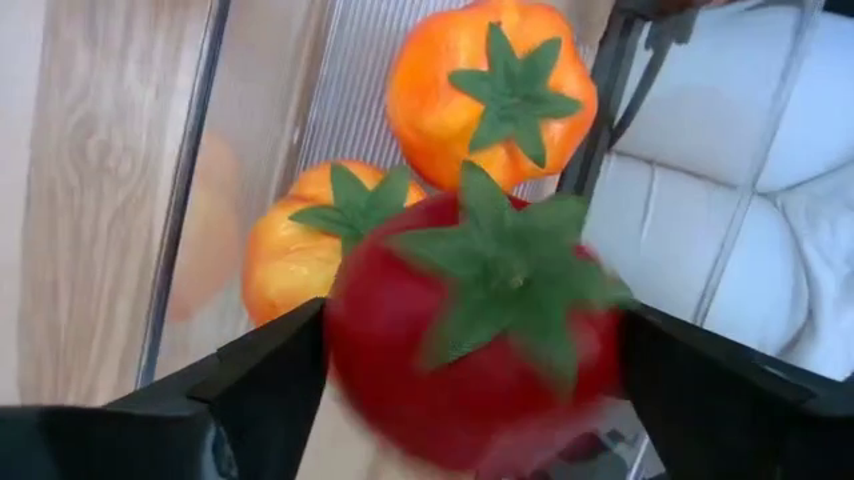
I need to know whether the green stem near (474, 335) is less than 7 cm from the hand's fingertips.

Yes

